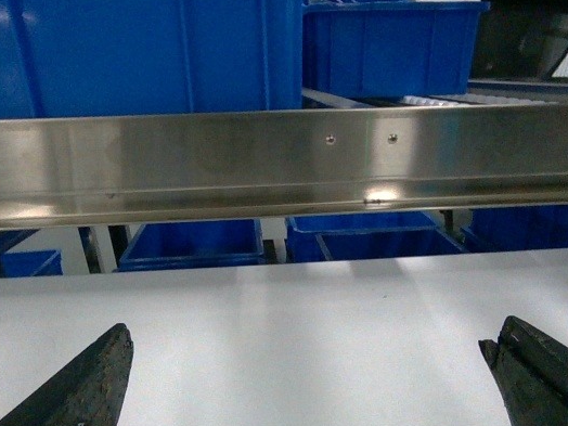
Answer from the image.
What's the distance to the surface at column 415, row 289 from the camera position? Use a full sentence.
Answer:
The camera sees the surface at column 415, row 289 at a depth of 46.6 cm.
How far does the large deep blue bin at column 115, row 40 lie from the point of view of this shot? Use a full sentence.
Answer:
The large deep blue bin at column 115, row 40 lies at roughly 37.3 cm from the camera.
Distance, the surface at column 88, row 408 to the surface at column 343, row 410? Use a full sentence.
Answer:
The distance of the surface at column 88, row 408 from the surface at column 343, row 410 is about 29.3 cm.
